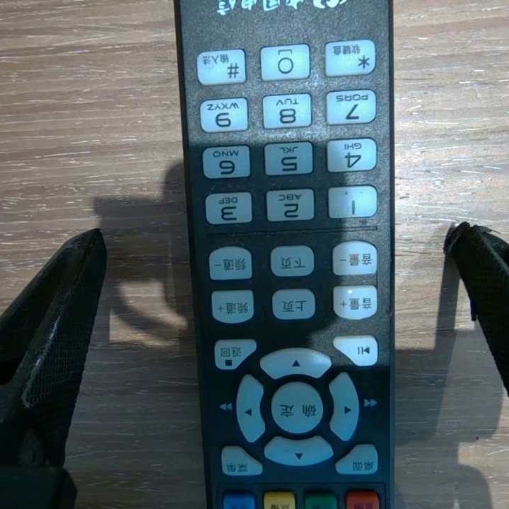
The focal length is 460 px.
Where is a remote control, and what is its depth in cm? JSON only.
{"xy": [282, 59], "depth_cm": 10.3}
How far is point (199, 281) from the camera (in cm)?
11.1
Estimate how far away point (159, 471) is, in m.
0.137
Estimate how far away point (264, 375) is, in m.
0.112
